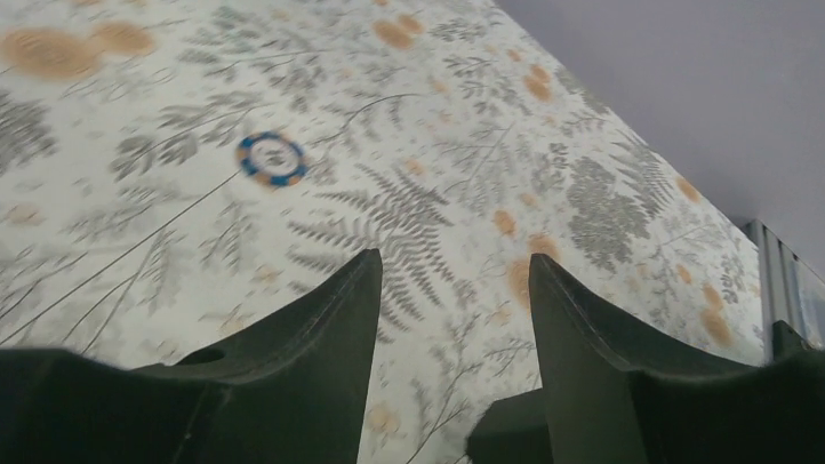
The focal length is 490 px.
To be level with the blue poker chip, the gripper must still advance 4.9 inches.
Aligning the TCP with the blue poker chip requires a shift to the left.
